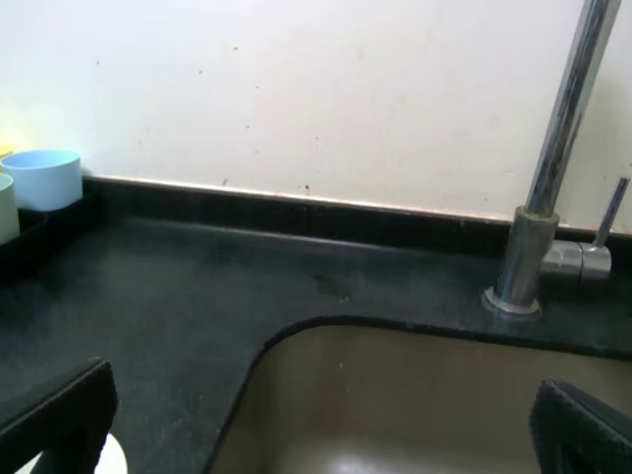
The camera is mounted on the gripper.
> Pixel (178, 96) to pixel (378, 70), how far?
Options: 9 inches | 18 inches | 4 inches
9 inches
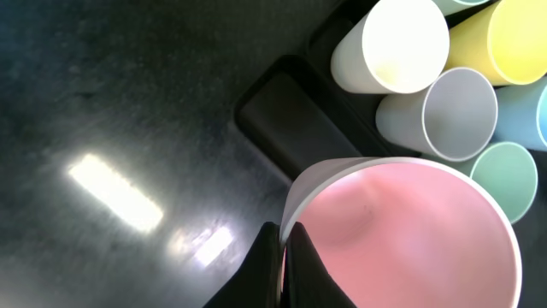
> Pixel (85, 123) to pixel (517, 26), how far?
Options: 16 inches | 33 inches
16 inches
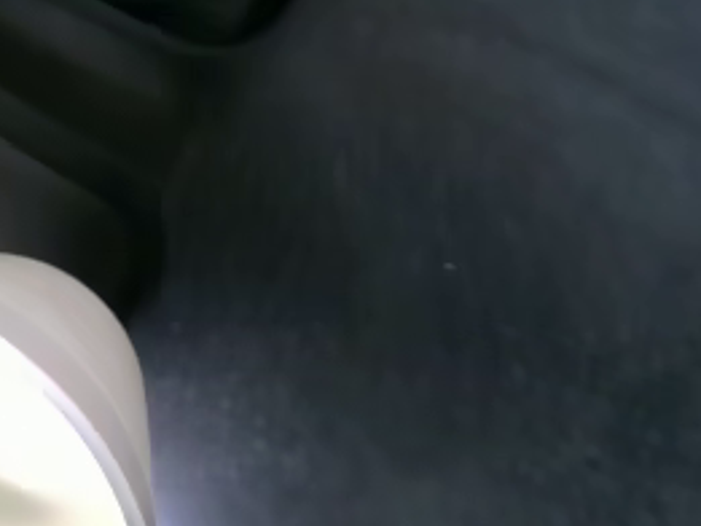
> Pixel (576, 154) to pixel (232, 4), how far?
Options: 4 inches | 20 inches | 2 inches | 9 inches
4 inches
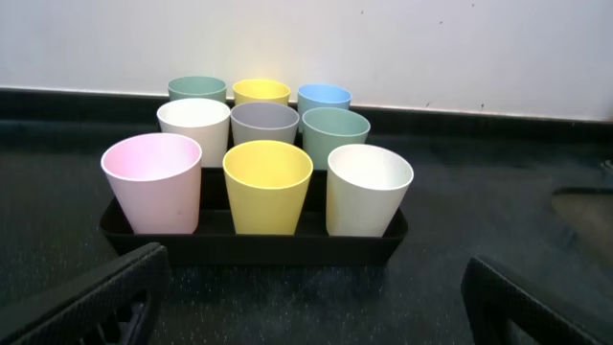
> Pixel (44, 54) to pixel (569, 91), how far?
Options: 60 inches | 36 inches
36 inches
